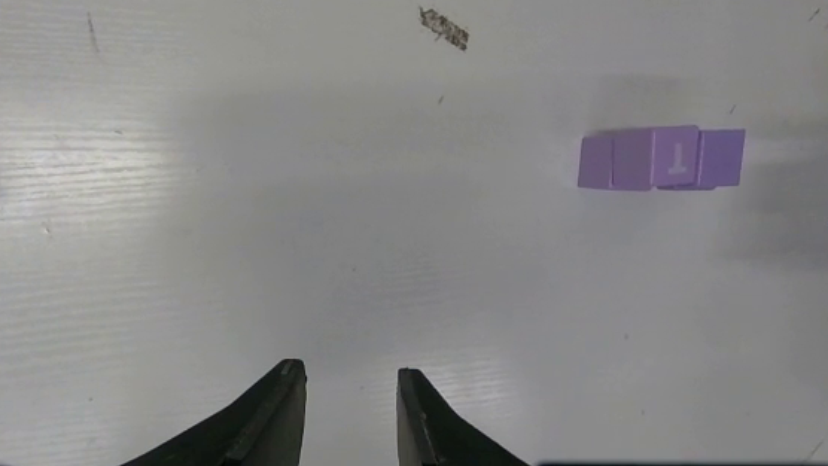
> If the gripper were to line up with the plain light purple cube at (657, 155), would it shift left or right?
[1] left [2] right
2
> Where does the purple block at (597, 148) sit, left or right, with respect to the gripper?
[1] left [2] right
2
> How much farther forward along the gripper's pointing direction is the plain light purple cube at (657, 155) than the fingertips?
[1] 36.9 cm [2] 17.0 cm [3] 3.6 cm [4] 7.8 cm
2
> Given the gripper's current pointing direction, how far ahead of the fingertips is the purple block at (597, 148)?
[1] 119.1 cm [2] 66.3 cm [3] 20.6 cm [4] 36.9 cm
3
